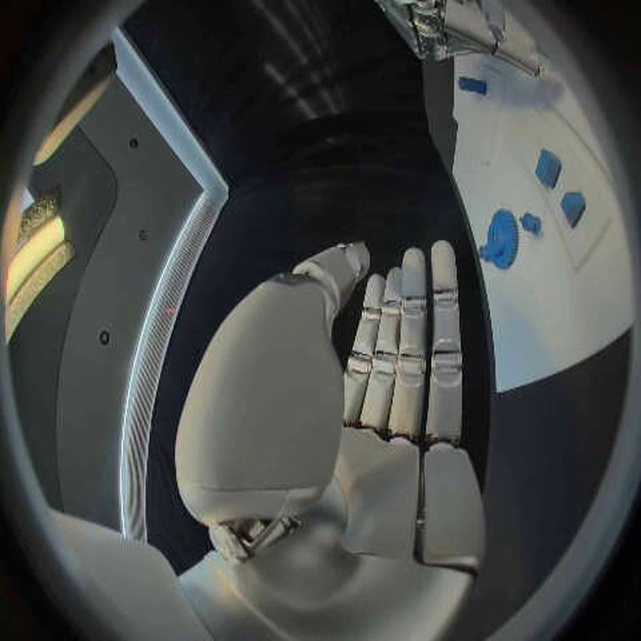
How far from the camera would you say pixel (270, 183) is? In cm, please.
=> About 120.4 centimetres from the camera.
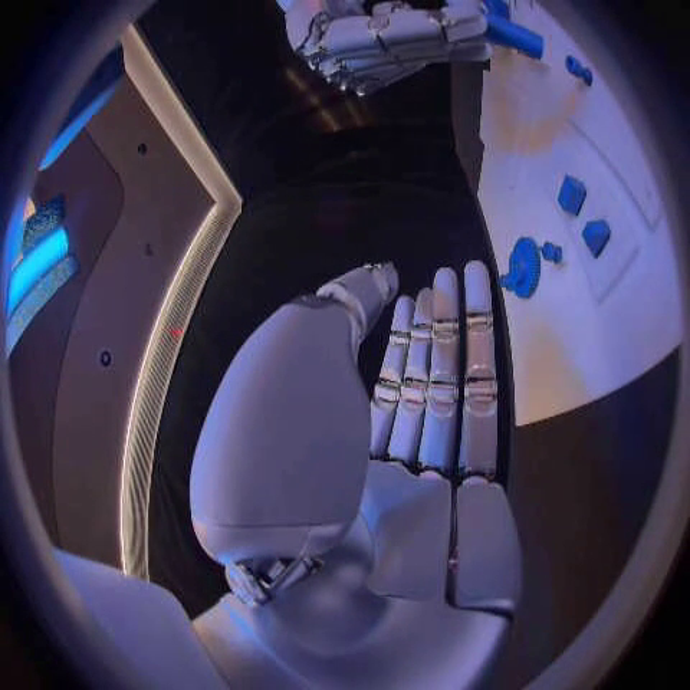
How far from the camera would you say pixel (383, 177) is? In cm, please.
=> About 94.0 centimetres from the camera.
